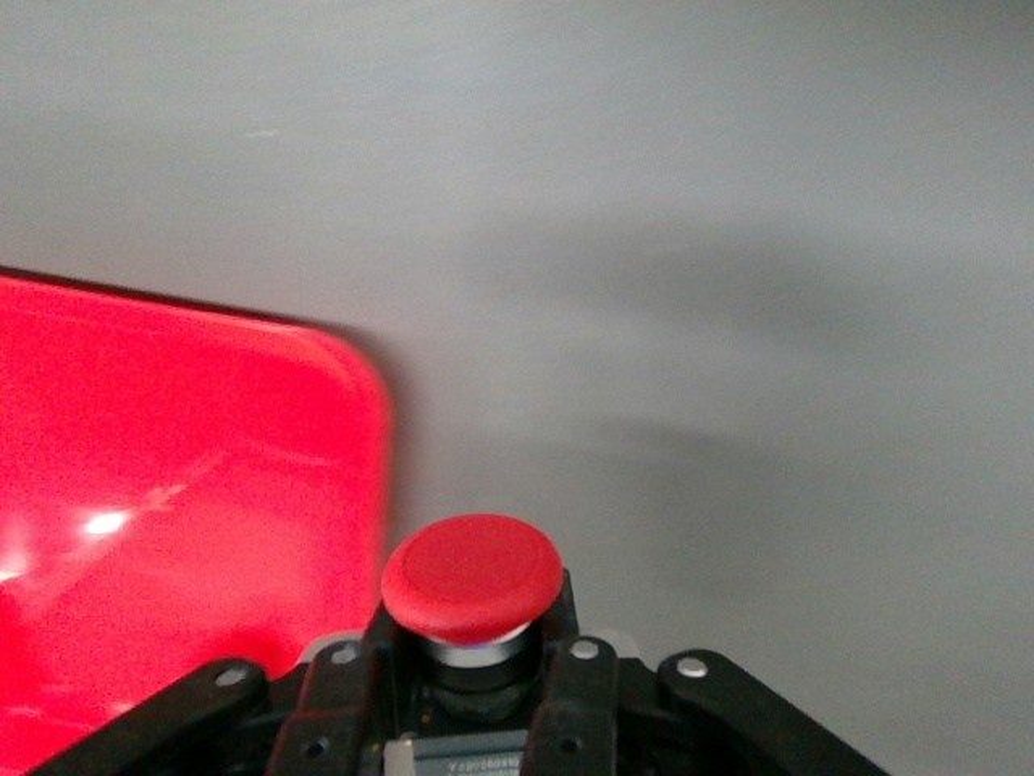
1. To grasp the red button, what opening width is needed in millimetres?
37mm
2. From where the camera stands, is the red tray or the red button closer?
the red button
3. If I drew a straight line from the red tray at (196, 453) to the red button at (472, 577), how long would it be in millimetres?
235mm
